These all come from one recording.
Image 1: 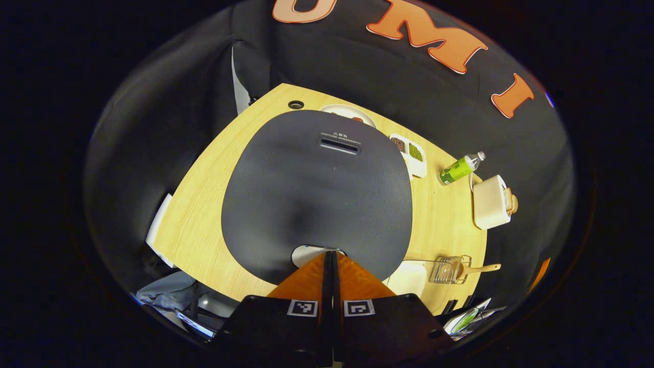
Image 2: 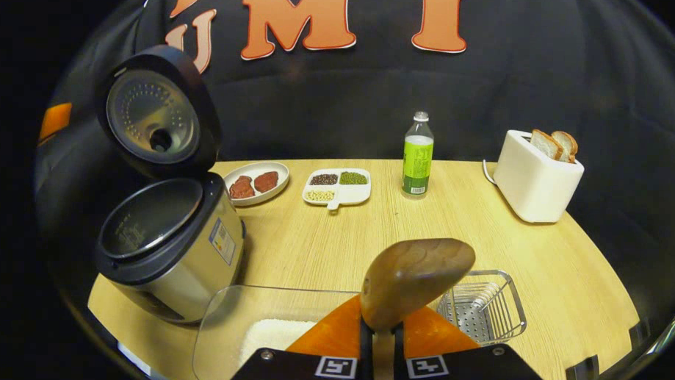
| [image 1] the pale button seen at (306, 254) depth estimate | 0.128m |
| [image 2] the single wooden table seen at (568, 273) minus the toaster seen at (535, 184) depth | -0.099m |
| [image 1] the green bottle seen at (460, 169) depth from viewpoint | 0.396m |
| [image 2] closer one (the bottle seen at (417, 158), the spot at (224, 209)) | the spot at (224, 209) |
